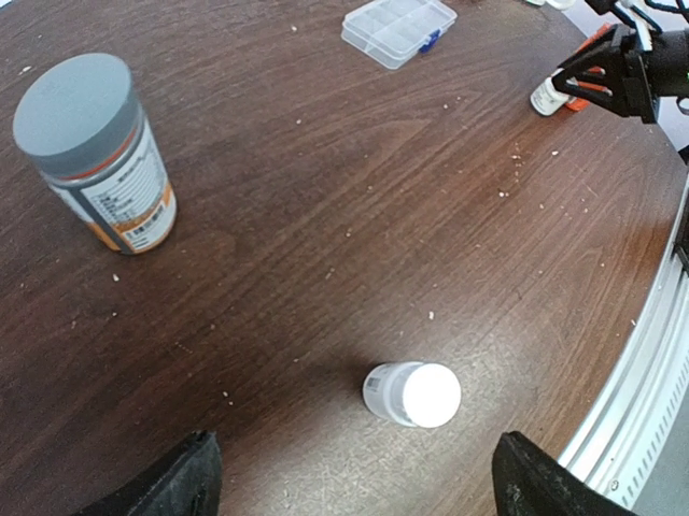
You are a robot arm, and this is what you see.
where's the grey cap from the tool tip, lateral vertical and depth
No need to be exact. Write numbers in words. Left: ten centimetres; up: ten centimetres; forward: four centimetres
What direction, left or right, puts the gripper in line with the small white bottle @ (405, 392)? Right
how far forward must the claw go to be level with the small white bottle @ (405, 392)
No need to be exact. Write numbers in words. Five centimetres
